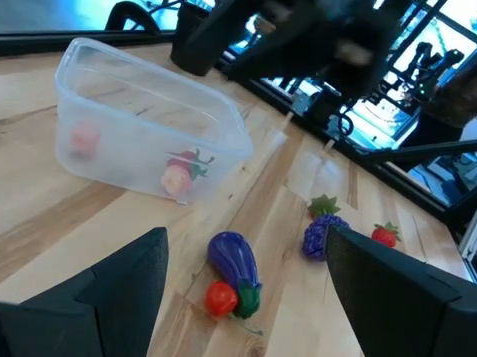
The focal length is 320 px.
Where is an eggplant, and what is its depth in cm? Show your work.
Pixel: (230, 256)
Edge pixels: (219, 233), (256, 310)
Apparent size = sqrt((256 - 219)**2 + (310 - 233)**2) = 85 px
Physical size ~ 7.1 cm
Depth = focal length * physical size / apparent size = 320 * 7.1 / 85 = 26.7 cm
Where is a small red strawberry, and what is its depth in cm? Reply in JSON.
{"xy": [386, 233], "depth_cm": 45.5}
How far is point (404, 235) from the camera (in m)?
0.555
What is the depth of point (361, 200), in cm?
58.1
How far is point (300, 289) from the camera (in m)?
0.323
